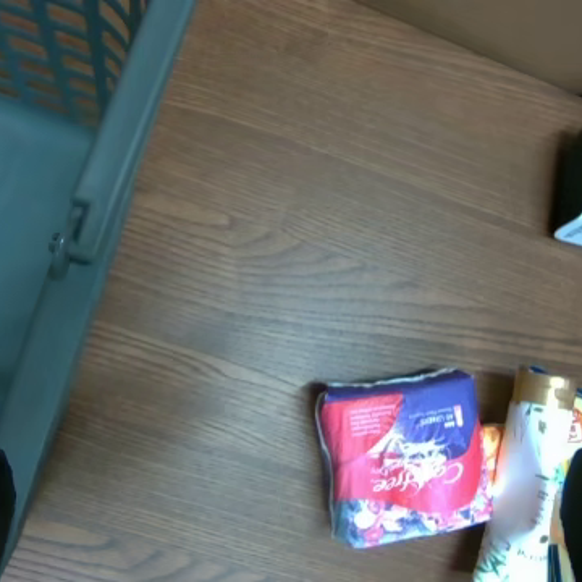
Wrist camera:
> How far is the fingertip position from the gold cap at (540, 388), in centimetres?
40.4 centimetres.
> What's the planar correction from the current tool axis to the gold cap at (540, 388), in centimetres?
Right by 21.7 centimetres, down by 19.0 centimetres.
